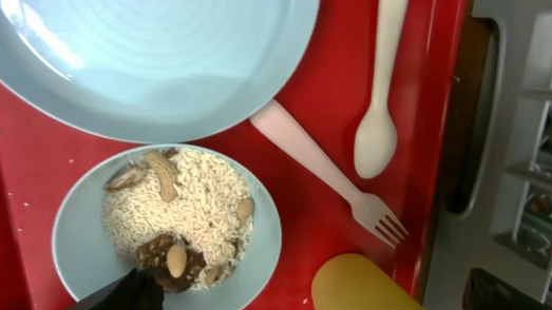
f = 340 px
[request] With columns numbered from the left edge, is the column shift that would bring the red tray located at (36, 154) to the centre positive or negative? Return JSON.
[reply] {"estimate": "positive"}
[request] In an upside-down mirrored copy of this picture, flipped only top to bottom, which half holds the part of the red tray located at (36, 154): left or right? Return JSON.
[reply] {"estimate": "left"}
[request] Turn this photo upside down. Is the white spoon located at (377, 131) then to the left or right of the gripper? Return JSON.
[reply] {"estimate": "left"}
